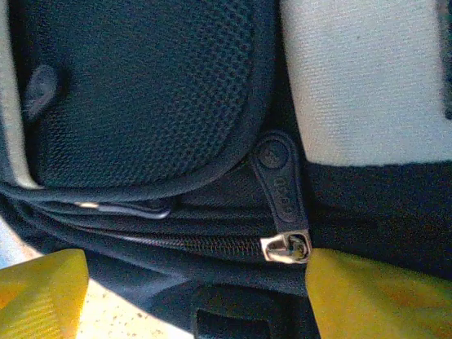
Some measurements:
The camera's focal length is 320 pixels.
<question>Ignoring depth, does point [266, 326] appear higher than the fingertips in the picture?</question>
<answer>No.</answer>
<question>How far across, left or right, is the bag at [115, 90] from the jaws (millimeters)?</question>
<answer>Left: 26 millimeters.</answer>
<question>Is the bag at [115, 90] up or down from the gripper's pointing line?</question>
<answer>Up.</answer>
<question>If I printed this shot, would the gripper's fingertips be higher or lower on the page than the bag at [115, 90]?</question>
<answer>Lower.</answer>
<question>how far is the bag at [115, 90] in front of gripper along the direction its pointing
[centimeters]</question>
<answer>~3.0 centimeters.</answer>
